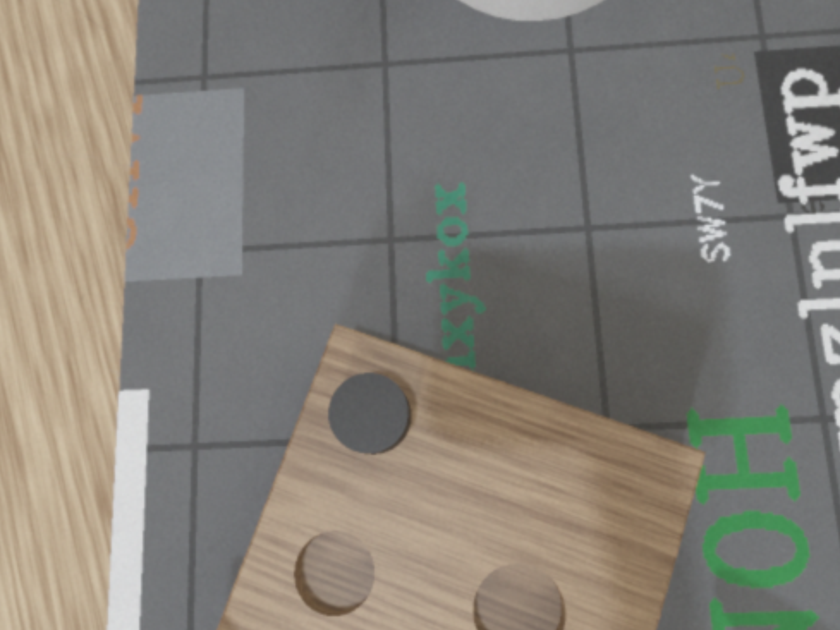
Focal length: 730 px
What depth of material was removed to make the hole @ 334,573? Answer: 0.6cm.
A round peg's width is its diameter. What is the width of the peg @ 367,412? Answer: 1.4cm.
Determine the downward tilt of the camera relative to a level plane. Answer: 78°.
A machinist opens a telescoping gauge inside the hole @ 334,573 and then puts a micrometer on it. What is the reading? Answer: 1.4cm.
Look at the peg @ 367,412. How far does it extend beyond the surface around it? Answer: 0.9cm.
